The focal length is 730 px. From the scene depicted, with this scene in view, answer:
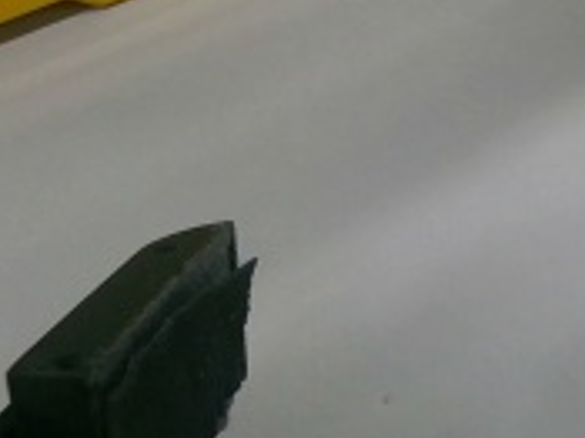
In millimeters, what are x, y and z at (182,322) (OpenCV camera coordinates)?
(-11, 11, 83)

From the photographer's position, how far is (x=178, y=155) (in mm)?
217

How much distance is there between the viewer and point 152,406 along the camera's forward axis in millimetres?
77

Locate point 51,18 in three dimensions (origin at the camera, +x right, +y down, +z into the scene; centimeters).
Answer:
(-7.6, -6.6, 25.8)

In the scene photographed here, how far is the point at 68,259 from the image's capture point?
0.661ft

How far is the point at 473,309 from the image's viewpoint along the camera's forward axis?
0.571ft

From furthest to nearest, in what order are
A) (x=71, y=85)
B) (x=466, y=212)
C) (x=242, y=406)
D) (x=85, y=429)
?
(x=71, y=85) > (x=466, y=212) > (x=242, y=406) > (x=85, y=429)

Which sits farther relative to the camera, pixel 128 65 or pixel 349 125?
pixel 128 65

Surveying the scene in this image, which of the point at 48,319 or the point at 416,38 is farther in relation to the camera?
the point at 416,38

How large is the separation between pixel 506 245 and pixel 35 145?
5.40 inches

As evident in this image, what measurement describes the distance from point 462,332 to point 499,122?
7.0cm

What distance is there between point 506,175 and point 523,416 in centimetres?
6.9

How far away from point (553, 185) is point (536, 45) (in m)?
0.057

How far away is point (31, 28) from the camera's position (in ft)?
0.841

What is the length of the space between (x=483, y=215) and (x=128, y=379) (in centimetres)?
13.5

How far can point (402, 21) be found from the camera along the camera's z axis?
0.777 feet

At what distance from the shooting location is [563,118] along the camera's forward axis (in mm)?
204

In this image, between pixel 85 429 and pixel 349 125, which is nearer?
pixel 85 429

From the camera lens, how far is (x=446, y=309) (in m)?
0.175

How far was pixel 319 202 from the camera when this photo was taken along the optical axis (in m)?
0.200

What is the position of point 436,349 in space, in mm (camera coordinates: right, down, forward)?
(34, 31, 170)

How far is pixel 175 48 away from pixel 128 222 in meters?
0.067

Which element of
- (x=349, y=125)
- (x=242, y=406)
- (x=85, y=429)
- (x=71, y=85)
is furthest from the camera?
(x=71, y=85)
